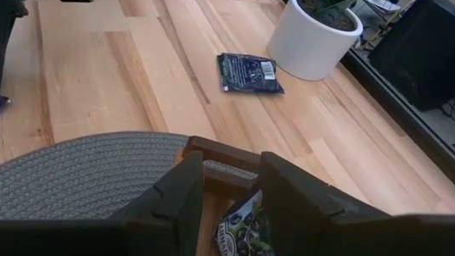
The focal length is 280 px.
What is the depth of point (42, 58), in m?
0.266
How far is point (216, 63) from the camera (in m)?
0.333
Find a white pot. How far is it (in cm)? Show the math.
Pixel: (308, 46)
Edges: (279, 21), (344, 53)
Apparent size = √((344 - 279)² + (53 - 21)²) = 72 px
True size ≈ 8.9 cm
Depth = focal length · true size / apparent size = 280 · 8.9 / 72 = 34.6 cm
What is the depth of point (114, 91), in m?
0.264
